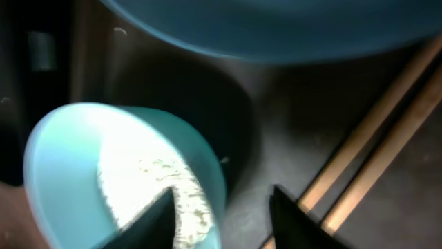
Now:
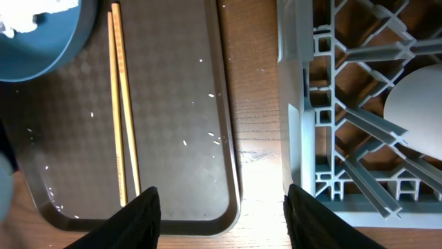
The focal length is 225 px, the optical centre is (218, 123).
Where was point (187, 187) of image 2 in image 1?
out of view
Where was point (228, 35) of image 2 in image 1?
out of view
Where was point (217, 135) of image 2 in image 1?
out of view
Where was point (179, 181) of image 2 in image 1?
out of view
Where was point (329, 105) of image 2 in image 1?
out of view
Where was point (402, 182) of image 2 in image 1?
out of view
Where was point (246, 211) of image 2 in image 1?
out of view
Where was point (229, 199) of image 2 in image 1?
out of view
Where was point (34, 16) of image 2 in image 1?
out of view
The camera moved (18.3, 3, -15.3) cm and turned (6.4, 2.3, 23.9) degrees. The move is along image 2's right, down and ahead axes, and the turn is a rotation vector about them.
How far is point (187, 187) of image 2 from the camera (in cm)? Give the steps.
In image 1: out of view, so can't triangulate
Estimated depth ≈ 28.0 cm
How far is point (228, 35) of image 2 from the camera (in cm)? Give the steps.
In image 1: out of view, so can't triangulate
Estimated depth ≈ 23.0 cm
